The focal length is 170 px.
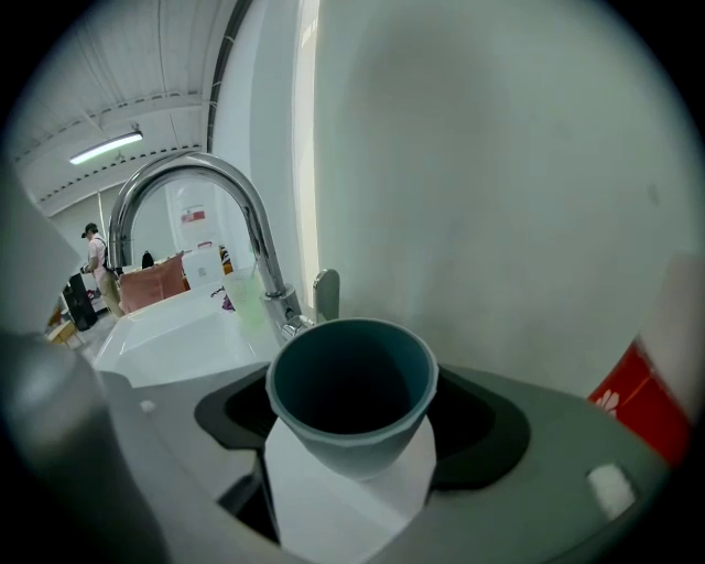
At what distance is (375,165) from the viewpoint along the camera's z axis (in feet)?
0.913

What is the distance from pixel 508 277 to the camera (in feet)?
0.590

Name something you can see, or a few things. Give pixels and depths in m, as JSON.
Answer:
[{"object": "cup", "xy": [350, 391], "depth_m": 0.105}]

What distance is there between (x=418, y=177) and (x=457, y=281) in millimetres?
177

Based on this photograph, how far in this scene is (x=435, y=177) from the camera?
21.2 centimetres

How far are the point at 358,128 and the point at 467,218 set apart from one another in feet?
0.915

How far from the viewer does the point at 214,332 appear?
32.8cm

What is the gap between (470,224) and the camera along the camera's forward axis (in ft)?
0.654

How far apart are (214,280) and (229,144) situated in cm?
96.4

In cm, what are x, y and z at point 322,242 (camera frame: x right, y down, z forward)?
(-9.0, -11.2, 47.9)

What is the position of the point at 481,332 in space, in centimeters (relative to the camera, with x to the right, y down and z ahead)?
(21.0, 8.4, 22.5)

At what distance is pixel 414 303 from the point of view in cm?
31.1

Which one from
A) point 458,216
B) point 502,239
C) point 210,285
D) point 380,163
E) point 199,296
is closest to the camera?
point 502,239

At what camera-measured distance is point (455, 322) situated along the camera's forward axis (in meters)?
0.257

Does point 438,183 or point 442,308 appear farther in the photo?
point 442,308

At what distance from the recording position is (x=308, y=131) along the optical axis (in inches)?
14.57

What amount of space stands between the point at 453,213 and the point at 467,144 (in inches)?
3.97

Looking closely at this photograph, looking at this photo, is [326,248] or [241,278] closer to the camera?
[241,278]
